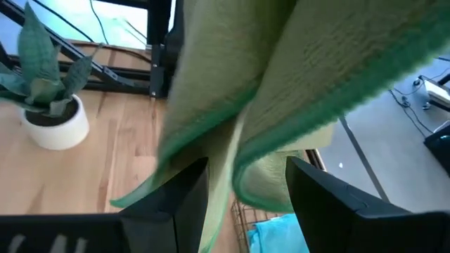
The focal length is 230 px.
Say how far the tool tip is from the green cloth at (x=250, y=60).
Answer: Roughly 50 millimetres
